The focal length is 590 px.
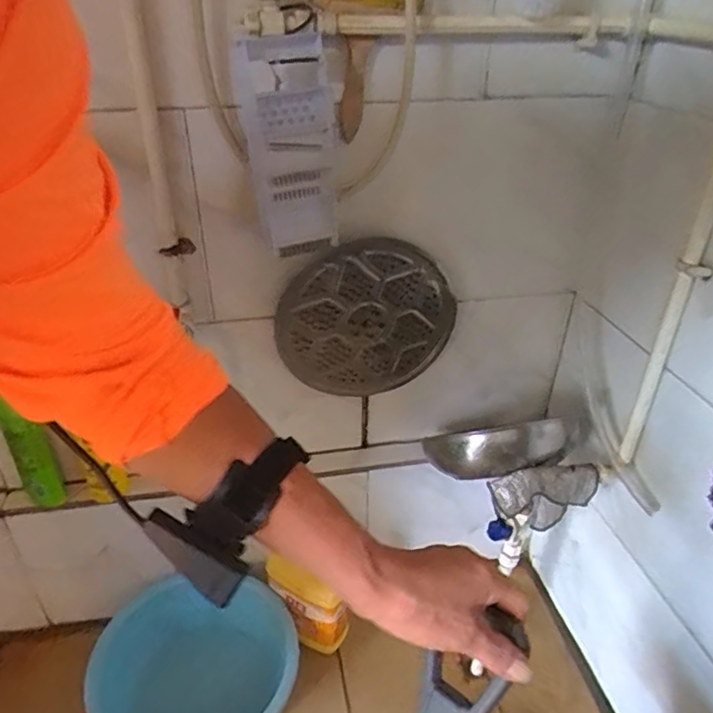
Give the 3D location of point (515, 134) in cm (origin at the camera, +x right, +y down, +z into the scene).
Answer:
(23.4, -32.7, 86.2)

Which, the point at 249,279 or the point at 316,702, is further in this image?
the point at 316,702

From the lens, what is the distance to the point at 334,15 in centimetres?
66.7

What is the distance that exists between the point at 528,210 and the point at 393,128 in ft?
1.098

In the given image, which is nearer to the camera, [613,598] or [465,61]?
[465,61]

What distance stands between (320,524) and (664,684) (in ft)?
2.582

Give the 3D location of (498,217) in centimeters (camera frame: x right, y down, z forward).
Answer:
(24.8, -24.4, 102.4)

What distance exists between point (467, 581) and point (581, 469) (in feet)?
1.801

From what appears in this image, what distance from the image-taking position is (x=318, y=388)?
3.075ft

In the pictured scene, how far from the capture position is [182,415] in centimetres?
32.4

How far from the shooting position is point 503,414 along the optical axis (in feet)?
3.413

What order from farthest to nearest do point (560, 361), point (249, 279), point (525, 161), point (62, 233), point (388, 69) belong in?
point (560, 361) > point (525, 161) > point (249, 279) > point (388, 69) > point (62, 233)

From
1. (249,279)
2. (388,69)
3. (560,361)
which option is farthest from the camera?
(560,361)

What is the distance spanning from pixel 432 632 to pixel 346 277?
57.8 centimetres

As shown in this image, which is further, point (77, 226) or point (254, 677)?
point (254, 677)

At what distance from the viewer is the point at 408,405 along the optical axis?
105.2 cm

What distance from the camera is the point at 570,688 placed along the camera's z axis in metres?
1.013

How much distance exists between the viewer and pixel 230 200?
751 millimetres

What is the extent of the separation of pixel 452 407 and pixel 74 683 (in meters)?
0.818

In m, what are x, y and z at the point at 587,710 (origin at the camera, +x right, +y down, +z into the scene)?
(0.388, 0.597, 0.987)

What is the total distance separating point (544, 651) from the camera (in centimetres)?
105.8

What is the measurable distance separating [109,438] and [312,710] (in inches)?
34.17

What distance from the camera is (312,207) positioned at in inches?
29.40
